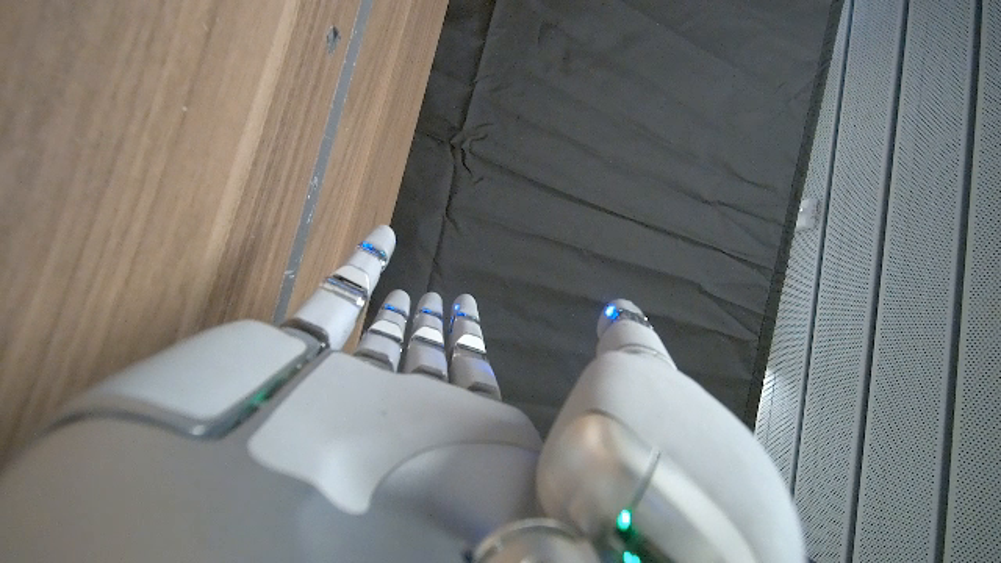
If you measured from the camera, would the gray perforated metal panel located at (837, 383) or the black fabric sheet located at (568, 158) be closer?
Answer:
the black fabric sheet
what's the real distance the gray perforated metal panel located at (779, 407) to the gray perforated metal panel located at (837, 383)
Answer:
around 22.4 cm
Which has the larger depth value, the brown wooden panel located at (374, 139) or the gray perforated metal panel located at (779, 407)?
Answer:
the gray perforated metal panel
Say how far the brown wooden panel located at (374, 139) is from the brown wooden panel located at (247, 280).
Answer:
around 20.8 cm
